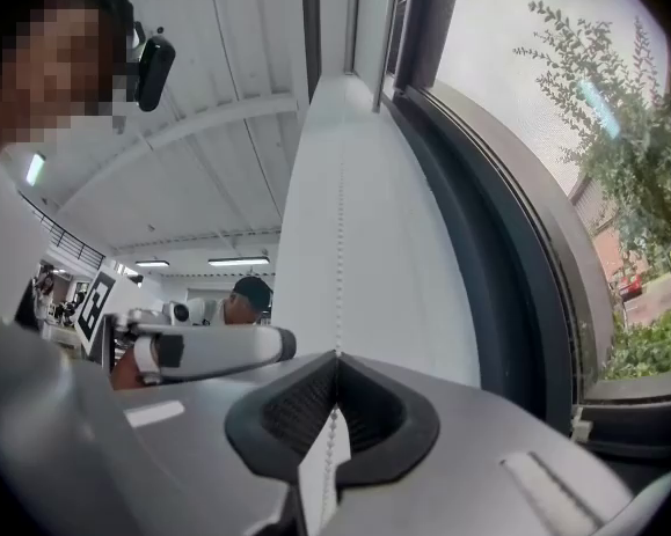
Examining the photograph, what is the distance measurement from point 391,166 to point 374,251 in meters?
0.18

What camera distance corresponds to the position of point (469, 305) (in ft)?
0.57

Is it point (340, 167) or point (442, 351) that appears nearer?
point (442, 351)

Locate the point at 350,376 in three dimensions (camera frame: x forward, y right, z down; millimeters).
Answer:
(85, 8, 59)

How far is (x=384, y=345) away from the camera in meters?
0.16

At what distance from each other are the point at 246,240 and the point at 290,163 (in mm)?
1573

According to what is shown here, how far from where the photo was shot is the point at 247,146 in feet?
4.50

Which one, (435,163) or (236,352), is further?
(435,163)

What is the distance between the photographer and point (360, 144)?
30.5 cm

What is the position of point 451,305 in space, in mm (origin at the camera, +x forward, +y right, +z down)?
(179, 135, 43)

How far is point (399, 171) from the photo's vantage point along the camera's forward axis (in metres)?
0.27

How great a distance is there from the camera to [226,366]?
81 millimetres

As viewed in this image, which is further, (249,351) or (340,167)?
(340,167)

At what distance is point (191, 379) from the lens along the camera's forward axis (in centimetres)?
7.2

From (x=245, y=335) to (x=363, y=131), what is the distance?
0.44 metres

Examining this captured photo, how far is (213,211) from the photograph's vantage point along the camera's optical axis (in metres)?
2.11

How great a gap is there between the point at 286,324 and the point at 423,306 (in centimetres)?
14.9

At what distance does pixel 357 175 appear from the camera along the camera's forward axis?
10.33 inches

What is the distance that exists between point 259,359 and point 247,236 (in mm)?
2987

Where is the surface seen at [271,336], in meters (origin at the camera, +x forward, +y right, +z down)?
(0.099, -0.039, 0.042)

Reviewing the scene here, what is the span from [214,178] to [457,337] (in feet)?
7.83

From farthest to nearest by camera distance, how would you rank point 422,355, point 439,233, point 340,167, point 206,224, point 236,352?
point 206,224
point 340,167
point 439,233
point 422,355
point 236,352

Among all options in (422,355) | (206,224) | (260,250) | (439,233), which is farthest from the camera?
(260,250)
